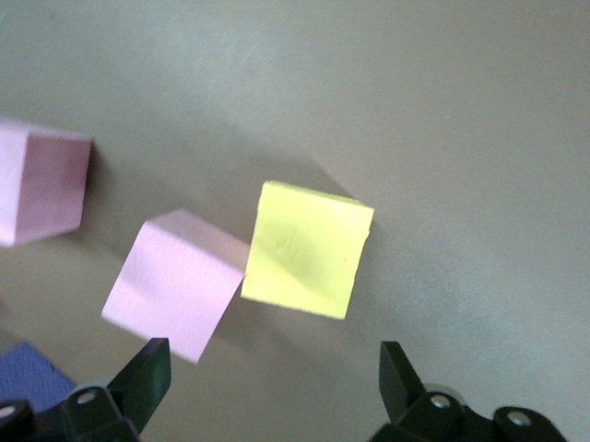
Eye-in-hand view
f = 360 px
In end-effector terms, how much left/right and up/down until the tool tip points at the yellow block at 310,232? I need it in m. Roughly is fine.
right by 0.02 m and up by 0.06 m

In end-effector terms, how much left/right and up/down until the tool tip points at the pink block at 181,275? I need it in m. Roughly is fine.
left by 0.05 m and up by 0.03 m

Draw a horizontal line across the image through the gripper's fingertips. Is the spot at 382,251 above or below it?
above

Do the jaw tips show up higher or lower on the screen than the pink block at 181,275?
lower

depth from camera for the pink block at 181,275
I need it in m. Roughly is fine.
0.19 m

